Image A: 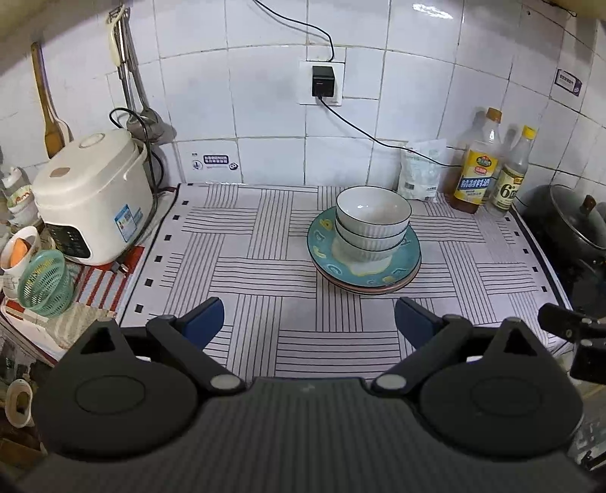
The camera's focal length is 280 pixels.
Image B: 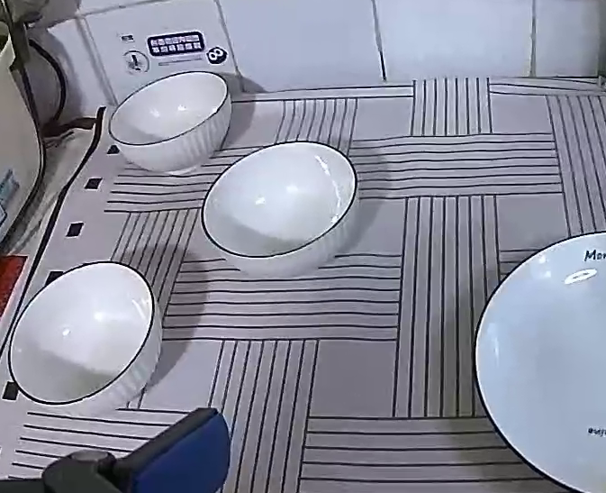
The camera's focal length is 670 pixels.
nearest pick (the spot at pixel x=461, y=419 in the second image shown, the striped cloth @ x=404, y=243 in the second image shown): The spot at pixel x=461, y=419 in the second image shown
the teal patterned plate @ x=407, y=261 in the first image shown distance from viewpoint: 18.3 inches
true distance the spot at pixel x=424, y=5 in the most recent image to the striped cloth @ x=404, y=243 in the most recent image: 9.3 inches
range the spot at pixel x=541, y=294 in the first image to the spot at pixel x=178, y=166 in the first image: 34.3 inches
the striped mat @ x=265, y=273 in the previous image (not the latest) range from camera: 18.7 inches
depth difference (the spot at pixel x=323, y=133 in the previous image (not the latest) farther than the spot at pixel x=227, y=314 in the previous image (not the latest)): 6.7 inches
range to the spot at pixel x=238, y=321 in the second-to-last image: 16.0 inches
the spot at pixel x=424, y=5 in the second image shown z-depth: 23.5 inches
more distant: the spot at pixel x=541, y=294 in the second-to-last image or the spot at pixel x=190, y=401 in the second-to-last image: The spot at pixel x=541, y=294 in the second-to-last image
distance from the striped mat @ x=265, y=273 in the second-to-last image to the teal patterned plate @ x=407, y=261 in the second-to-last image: 9.5 inches
